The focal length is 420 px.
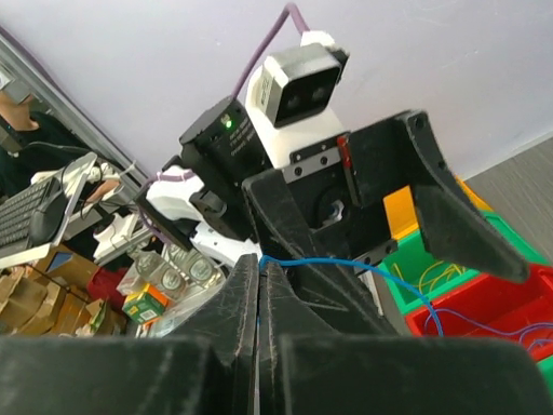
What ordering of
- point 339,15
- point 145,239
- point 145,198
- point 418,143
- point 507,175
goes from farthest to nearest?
point 145,239 > point 507,175 > point 339,15 > point 145,198 > point 418,143

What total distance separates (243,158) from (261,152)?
1.5 centimetres

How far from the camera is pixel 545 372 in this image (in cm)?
39.1

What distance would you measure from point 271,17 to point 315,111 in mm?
430

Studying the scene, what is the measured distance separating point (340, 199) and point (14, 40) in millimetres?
616

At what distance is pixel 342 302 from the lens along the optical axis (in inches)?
8.56

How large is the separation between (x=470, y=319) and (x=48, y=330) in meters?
2.63

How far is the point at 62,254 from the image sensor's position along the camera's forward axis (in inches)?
113.26

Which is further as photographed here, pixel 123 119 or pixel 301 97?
pixel 123 119

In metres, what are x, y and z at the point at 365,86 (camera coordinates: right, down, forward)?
(0.147, -0.199, 0.704)

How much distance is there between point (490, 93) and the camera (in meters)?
0.71

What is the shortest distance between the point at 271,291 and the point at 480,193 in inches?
26.44

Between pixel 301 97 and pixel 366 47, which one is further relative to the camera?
pixel 366 47

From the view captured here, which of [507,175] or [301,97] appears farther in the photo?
[507,175]

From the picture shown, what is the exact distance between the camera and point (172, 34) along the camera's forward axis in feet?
2.11

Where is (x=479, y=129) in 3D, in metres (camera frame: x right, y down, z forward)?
(0.355, -0.137, 0.748)

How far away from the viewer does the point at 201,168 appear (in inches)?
12.64

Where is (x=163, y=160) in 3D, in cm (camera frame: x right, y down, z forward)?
(-20.5, -8.5, 76.5)

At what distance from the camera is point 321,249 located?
0.757 feet

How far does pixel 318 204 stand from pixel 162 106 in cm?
51.8

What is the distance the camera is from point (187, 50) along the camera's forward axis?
0.66 m

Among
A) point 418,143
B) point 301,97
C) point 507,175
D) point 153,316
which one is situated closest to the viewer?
point 301,97

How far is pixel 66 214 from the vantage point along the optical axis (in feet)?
2.16
